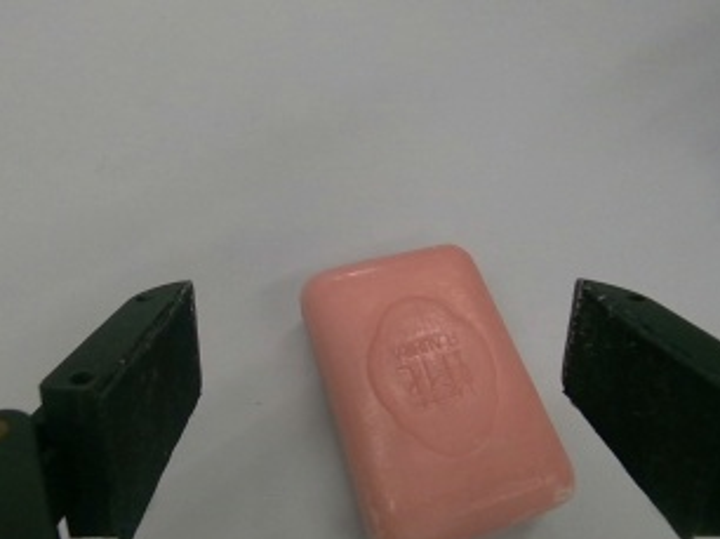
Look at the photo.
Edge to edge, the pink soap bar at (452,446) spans 50 mm.
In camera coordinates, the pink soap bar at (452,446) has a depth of 123 mm.
